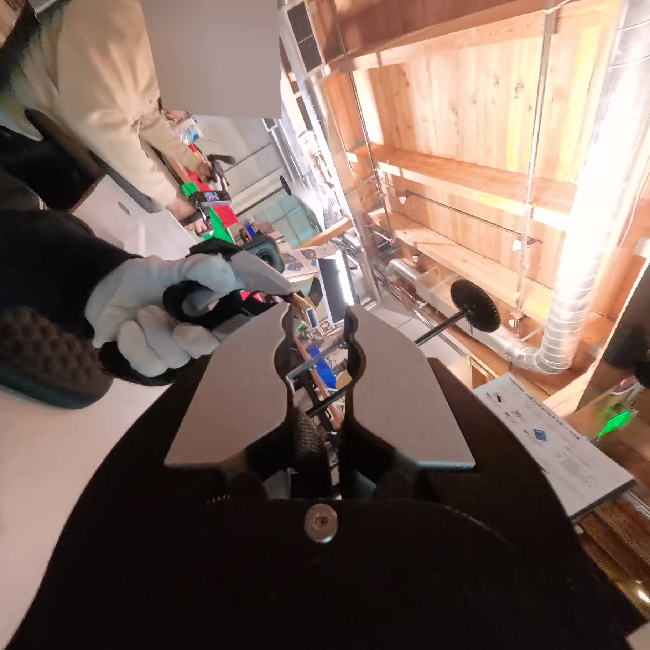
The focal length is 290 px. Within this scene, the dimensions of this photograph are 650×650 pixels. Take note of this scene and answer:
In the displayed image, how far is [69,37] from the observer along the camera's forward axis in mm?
597

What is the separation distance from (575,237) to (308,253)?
172.3 centimetres

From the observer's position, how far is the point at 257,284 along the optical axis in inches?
7.45

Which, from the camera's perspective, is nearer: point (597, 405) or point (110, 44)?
point (110, 44)

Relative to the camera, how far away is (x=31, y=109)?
2.157 feet

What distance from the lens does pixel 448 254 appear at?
4325 mm

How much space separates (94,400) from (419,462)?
1.046 ft

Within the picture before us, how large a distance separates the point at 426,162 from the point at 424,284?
64.37 inches

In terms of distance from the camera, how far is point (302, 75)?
3.843m

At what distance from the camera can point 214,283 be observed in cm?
18.8

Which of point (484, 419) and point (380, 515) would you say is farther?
point (484, 419)

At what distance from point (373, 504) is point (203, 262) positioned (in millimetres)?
177

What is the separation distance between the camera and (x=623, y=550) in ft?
15.845

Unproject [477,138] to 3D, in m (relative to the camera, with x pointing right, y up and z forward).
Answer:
(1.615, 1.983, 3.063)

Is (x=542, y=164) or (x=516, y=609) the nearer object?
(x=516, y=609)

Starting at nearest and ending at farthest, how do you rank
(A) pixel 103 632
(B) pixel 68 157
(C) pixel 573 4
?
(A) pixel 103 632 < (B) pixel 68 157 < (C) pixel 573 4

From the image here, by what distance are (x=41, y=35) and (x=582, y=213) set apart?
95.49 inches

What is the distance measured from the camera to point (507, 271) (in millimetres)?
3721

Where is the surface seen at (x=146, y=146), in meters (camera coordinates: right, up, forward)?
(-0.621, 0.621, 0.984)

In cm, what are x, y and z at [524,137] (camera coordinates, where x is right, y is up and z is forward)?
(180.5, 170.6, 262.7)

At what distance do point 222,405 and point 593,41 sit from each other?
10.281ft

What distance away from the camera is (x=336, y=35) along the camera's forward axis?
3.918m

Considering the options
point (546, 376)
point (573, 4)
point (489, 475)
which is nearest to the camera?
point (489, 475)
